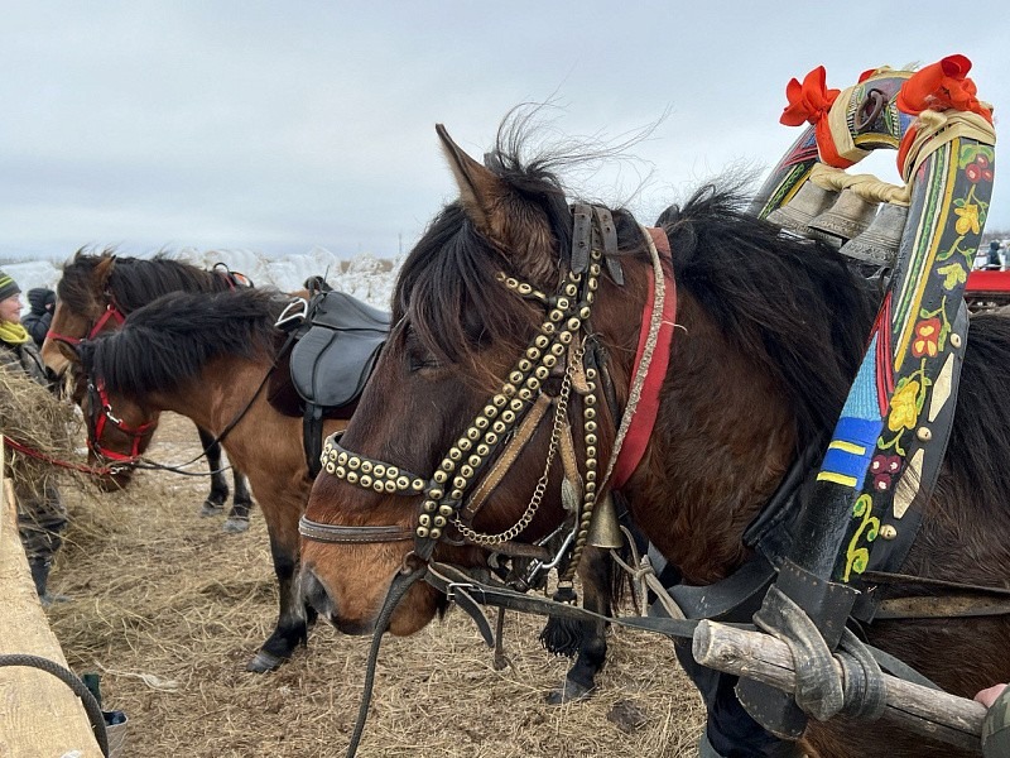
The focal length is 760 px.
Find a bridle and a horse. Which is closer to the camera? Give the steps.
Bridle: at (506, 421), depth ≈ 85.7 cm
Horse: at (224, 402), depth ≈ 235.8 cm
Compare the depths: 85.7 < 235.8
Closer: bridle
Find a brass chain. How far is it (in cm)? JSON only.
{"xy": [543, 479], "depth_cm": 88.2}
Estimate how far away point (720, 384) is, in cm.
92.2
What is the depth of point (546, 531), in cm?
93.0
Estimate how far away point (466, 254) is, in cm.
88.8
